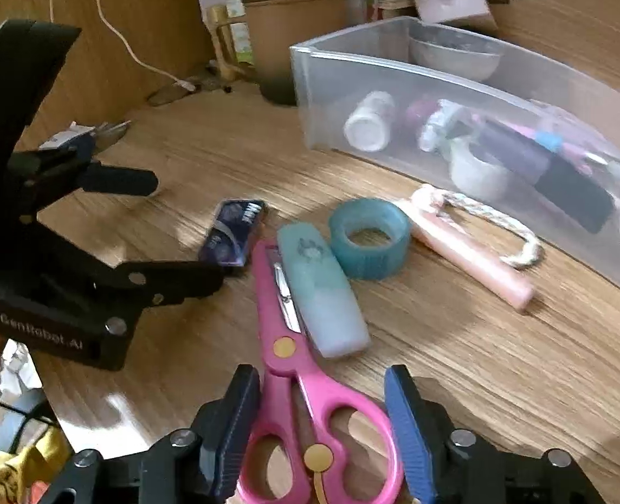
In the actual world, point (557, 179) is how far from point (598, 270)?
It comes to 63 mm.
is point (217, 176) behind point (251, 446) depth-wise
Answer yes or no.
Yes.
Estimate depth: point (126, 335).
Somewhere near 94 mm.
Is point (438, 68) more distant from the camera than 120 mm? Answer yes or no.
Yes.
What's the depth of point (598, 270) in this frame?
Point (598, 270) sits about 141 mm away.
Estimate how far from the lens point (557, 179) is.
The depth is 132 mm.
